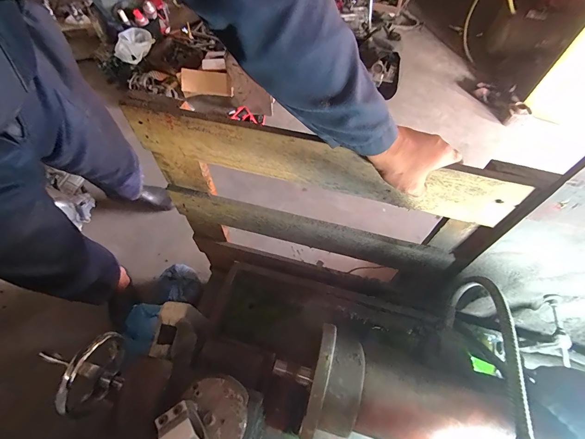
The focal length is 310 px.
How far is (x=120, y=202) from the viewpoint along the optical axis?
4.591 feet

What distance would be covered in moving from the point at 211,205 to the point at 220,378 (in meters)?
0.35

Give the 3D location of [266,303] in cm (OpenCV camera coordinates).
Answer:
(-6.1, 19.7, 72.2)

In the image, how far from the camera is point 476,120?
72.42 inches

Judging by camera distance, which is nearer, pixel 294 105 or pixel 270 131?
pixel 294 105

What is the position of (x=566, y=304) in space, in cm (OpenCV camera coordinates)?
(50.3, 15.7, 56.2)

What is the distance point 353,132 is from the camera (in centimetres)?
34.5

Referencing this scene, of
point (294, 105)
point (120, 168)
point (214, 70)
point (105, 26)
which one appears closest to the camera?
point (294, 105)

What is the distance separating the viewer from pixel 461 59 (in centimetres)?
219.7

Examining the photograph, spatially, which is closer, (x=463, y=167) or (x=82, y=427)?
(x=463, y=167)

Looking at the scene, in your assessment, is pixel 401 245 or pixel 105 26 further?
pixel 105 26

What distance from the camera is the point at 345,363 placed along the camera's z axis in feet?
1.30

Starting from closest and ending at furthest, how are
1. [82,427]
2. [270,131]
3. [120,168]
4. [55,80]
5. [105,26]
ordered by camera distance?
1. [270,131]
2. [55,80]
3. [120,168]
4. [82,427]
5. [105,26]

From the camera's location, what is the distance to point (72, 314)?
1.34 metres

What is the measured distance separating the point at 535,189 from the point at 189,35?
7.448 feet

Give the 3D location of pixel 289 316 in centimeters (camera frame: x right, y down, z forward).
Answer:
(-0.6, 22.3, 70.2)

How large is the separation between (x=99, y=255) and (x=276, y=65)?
961 mm

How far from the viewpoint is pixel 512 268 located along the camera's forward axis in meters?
0.52

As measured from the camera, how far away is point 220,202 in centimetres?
65.2

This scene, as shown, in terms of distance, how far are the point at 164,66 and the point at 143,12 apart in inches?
11.84

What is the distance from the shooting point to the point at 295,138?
1.422 feet

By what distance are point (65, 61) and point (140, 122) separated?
16.4cm

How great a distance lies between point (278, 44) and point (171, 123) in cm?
28.0
